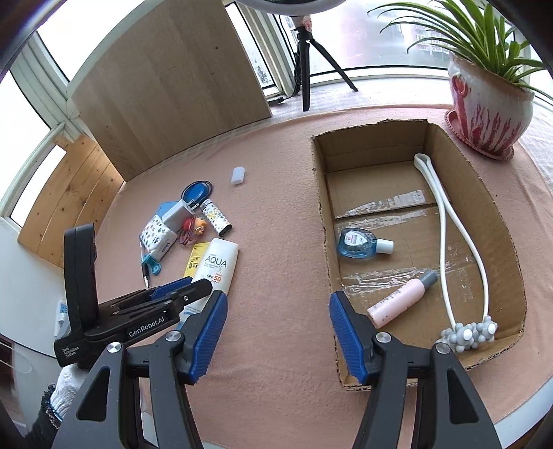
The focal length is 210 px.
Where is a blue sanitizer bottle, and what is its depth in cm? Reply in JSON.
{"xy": [358, 244], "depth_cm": 19.5}
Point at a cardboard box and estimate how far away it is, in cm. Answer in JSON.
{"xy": [371, 186], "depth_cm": 23.9}
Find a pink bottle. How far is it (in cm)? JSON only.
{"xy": [396, 303], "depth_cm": 15.0}
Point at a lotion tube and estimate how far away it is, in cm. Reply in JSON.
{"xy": [216, 267], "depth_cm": 24.0}
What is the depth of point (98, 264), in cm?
41.3
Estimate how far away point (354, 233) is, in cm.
20.1
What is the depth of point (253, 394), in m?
0.175
